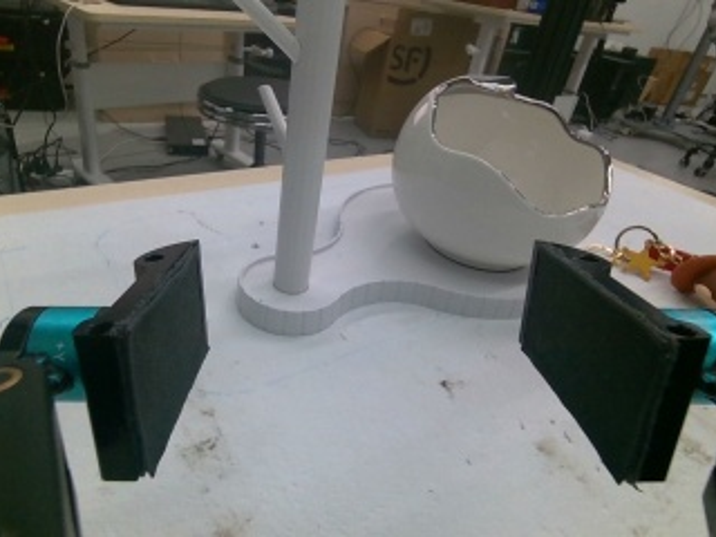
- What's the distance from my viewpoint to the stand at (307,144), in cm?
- That's 22.4 centimeters.
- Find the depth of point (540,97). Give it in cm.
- 138.7 centimeters.
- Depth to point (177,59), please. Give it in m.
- 1.659 meters.
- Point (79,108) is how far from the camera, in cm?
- Roughly 150.6 centimeters from the viewpoint.
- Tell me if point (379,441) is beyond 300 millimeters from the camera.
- No.
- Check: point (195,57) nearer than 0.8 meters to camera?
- No.
